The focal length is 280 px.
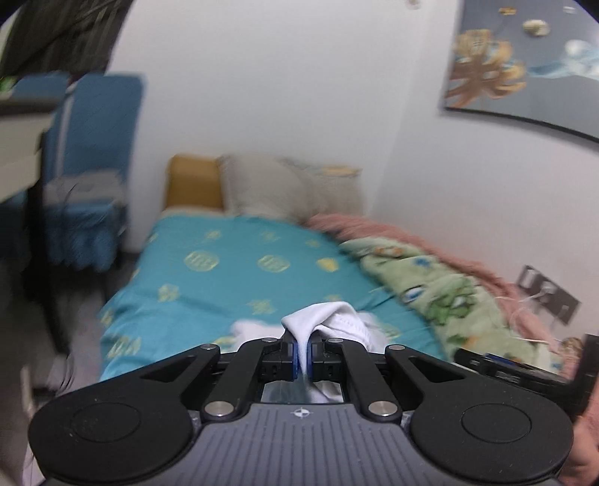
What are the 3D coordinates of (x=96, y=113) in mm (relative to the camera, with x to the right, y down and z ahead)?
(-881, -635, 821)

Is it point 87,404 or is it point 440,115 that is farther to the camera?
point 440,115

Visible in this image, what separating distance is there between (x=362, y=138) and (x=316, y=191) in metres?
0.47

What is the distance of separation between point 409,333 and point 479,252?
55.6 cm

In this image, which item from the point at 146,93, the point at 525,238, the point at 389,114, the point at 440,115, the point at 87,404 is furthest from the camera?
the point at 389,114

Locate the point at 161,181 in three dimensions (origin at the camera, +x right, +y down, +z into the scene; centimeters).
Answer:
(-63.6, -36.1, 110.9)

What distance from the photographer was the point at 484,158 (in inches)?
35.71

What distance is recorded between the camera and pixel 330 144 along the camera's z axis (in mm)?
1307

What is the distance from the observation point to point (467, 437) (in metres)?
0.04

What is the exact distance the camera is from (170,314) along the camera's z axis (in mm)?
443

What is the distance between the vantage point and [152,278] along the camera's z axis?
1.722 ft

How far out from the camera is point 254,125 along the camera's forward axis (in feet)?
3.75

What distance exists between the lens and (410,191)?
4.303 ft

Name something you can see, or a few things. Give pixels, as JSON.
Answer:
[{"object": "white garment", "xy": [325, 318]}]

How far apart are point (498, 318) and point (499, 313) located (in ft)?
0.07

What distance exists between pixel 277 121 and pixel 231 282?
89.4 cm

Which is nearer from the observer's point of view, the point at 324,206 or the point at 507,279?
the point at 507,279

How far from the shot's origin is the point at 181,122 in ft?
3.37
